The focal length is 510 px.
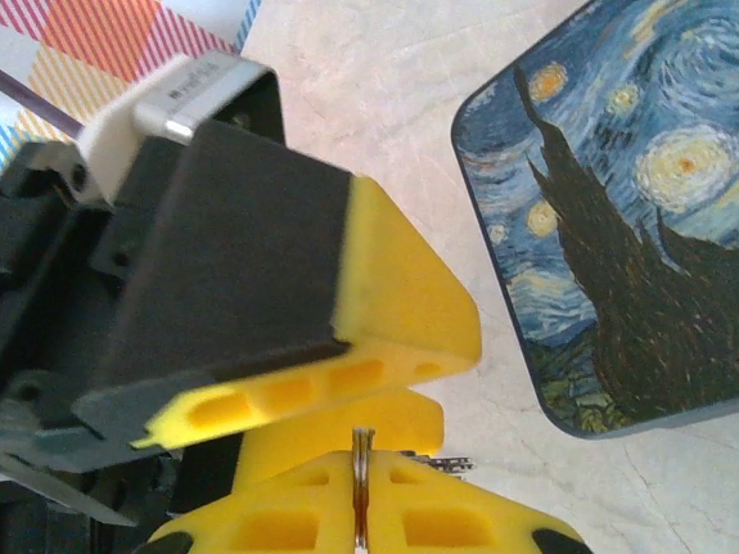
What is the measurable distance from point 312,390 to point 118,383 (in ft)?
0.098

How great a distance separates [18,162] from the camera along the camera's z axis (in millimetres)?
97

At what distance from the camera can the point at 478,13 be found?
0.991ft

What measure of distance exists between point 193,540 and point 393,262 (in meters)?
0.050

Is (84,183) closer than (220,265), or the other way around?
(220,265)

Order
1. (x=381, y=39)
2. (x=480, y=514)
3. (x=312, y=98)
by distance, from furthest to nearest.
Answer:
(x=312, y=98), (x=381, y=39), (x=480, y=514)

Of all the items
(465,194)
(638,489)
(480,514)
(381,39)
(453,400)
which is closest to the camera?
(480,514)

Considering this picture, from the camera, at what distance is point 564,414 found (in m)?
0.145

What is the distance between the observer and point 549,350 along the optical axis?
15.2 cm

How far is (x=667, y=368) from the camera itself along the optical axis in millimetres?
129

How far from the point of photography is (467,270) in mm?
270

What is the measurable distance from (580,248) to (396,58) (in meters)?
0.244

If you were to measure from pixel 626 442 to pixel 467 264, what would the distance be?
113 mm

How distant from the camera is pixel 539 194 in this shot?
165 millimetres

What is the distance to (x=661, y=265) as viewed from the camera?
0.135 metres

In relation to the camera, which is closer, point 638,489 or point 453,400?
point 638,489

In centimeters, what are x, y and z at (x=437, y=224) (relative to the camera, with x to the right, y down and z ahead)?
(3.9, -3.0, 29.1)

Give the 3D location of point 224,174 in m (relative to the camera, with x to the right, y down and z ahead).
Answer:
(-0.025, -0.018, 0.088)

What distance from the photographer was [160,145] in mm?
100

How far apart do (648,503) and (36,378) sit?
0.206 m

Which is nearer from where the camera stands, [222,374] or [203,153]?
[222,374]

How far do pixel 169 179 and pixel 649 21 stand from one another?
143 mm

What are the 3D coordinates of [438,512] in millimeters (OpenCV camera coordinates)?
(10, 33, 70)
